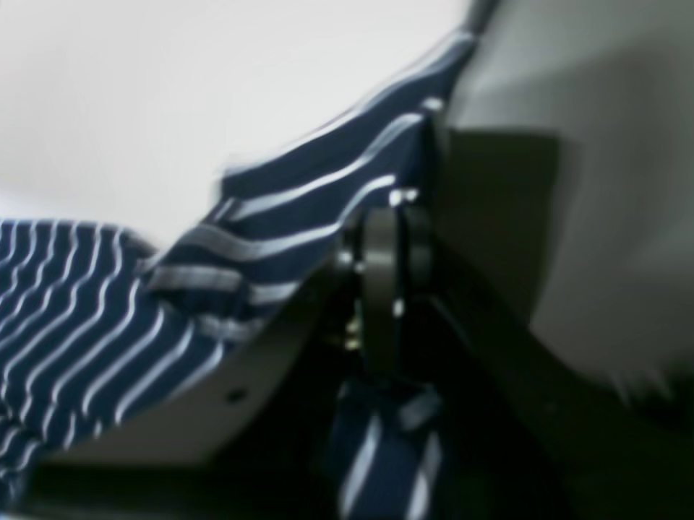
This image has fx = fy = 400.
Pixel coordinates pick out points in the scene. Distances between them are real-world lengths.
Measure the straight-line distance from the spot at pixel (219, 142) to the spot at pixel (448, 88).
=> about 14.8cm
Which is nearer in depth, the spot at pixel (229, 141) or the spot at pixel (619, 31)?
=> the spot at pixel (619, 31)
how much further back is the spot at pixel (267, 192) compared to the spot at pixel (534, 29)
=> about 4.2cm
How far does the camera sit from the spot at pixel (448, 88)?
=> about 18.3cm
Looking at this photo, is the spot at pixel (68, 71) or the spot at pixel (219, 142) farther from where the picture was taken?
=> the spot at pixel (68, 71)
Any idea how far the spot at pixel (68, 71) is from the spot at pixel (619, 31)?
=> about 41.4cm
